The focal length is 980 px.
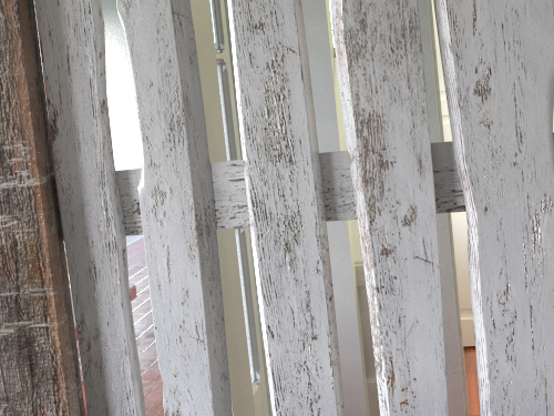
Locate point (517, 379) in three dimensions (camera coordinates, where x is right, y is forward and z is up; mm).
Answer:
(401, 1660, -285)

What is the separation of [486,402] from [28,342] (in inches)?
32.0

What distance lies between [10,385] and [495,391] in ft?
2.83

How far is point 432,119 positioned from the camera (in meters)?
3.91

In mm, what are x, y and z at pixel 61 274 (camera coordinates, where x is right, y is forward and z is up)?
(-392, 1786, -121)

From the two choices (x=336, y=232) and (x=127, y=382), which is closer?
(x=127, y=382)

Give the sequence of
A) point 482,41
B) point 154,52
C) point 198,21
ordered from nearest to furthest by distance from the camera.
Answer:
point 482,41 < point 154,52 < point 198,21

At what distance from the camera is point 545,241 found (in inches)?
63.6

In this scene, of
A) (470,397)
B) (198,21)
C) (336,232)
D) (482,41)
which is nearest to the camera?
(482,41)

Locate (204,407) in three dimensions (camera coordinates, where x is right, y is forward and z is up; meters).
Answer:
(-0.13, 1.78, -0.36)

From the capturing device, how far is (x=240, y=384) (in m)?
2.13

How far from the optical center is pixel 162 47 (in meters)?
1.69

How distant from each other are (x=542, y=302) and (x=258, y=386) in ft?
3.80

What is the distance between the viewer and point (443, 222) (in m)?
3.97

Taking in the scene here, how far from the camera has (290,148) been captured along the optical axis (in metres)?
1.67

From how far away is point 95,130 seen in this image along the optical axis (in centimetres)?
173

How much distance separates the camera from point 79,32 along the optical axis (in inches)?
67.3

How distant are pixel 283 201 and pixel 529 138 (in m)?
0.42

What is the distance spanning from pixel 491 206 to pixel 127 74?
892 centimetres

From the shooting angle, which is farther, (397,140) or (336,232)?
(336,232)

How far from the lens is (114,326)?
1783mm

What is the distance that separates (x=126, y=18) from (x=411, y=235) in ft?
2.03

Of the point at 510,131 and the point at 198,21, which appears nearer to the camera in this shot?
the point at 510,131
